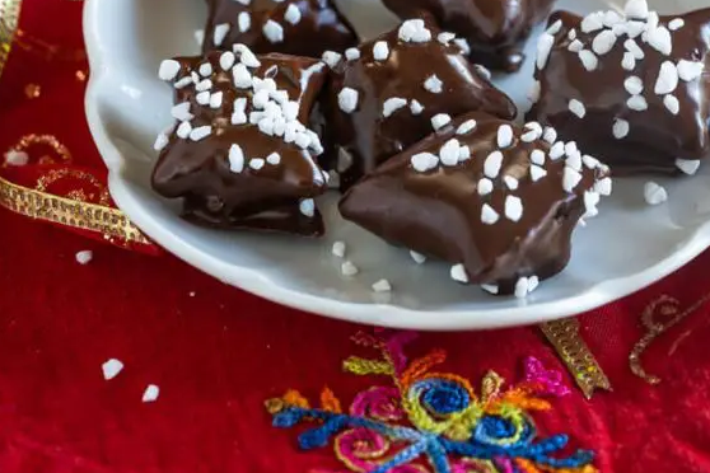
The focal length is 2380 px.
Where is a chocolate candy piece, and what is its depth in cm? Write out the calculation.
Position in the image: (482, 200)
Edges: (340, 202), (611, 187)
Size in pixels = sqrt((611 - 340)^2 + (202 - 187)^2) = 271 px
True size ≈ 4.5 cm
Depth = focal length * true size / size in pixels = 2380 * 4.5 / 271 = 39.5 cm
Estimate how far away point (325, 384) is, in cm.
39.5
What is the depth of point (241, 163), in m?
0.40
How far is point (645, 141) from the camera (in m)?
0.41
